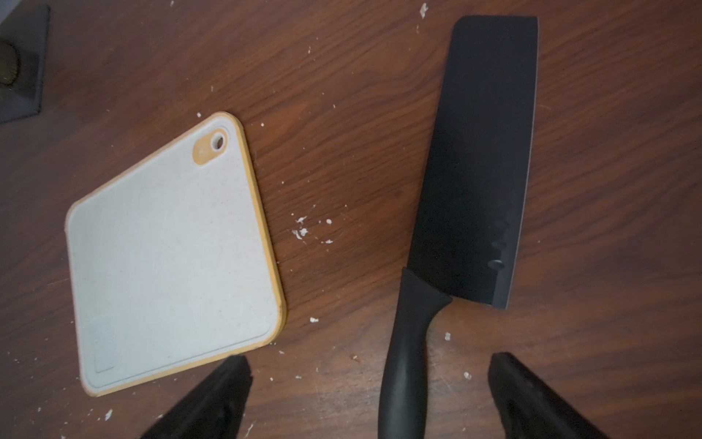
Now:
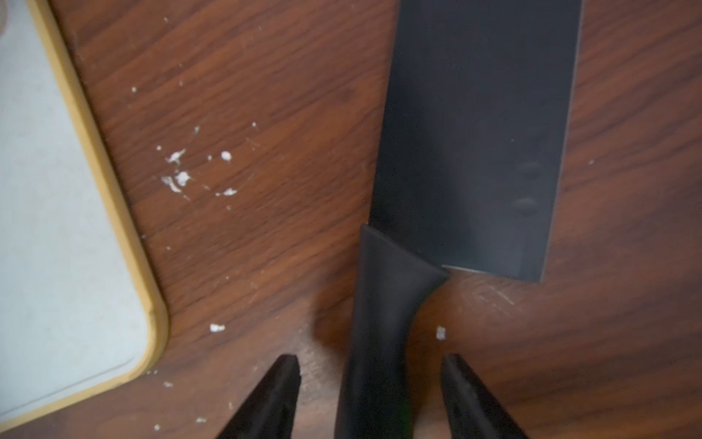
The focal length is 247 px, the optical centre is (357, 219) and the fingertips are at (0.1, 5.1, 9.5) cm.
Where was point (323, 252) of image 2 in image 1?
[379, 280]
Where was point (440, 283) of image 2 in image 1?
[445, 304]
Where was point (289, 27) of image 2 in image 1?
[369, 156]
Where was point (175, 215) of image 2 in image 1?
[297, 252]
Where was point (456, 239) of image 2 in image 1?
[456, 279]
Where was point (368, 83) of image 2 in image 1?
[410, 188]
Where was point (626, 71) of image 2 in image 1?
[558, 192]
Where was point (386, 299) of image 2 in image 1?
[414, 310]
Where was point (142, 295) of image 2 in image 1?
[276, 295]
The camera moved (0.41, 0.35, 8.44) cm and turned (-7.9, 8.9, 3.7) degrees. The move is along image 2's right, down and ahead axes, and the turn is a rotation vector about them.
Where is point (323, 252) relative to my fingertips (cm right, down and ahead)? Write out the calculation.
In image 1: (379, 280)
Lens distortion: small
Without the rotation = (379, 280) rotated by (7.9, -8.9, -3.7) degrees = (343, 244)
Shift in x = 343 - 323 = 20 px
Pixels from centre = 343 - 357 = -14 px
Depth = (focal length * move right - pixels from centre * move ahead) / shift = (247 * 0.41 - (-14) * 8.44) / 20 = (101.27 - (-118.16)) / 20 = 219.43 / 20 = 11.0 cm
Right of the camera: about -1.5 cm
Down from the camera: about 1.3 cm
Offset = (right, down, depth) - fingertips = (-1.5, 1.3, 11.0) - (0.1, 5.1, 9.5) = (-1.6, -3.8, 1.5) cm
Is that point where the fingertips would close? no
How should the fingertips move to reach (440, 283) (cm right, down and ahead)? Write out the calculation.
In image 1: (445, 304)
Lens distortion: small
Without the rotation = (445, 304) rotated by (7.9, -8.9, -3.7) degrees = (405, 261)
Shift in x = 405 - 440 = -35 px
Pixels from centre = 405 - 357 = 48 px
Depth = (focal length * move right - pixels from centre * move ahead) / shift = (247 * 0.41 - 48 * 8.44) / (-35) = (101.27 - 405.12) / (-35) = -303.85 / (-35) = 8.7 cm
Right of the camera: about 2.9 cm
Down from the camera: about 2.1 cm
Offset = (right, down, depth) - fingertips = (2.9, 2.1, 8.7) - (0.1, 5.1, 9.5) = (2.8, -3.0, -0.8) cm
Is that point where the fingertips would close? no
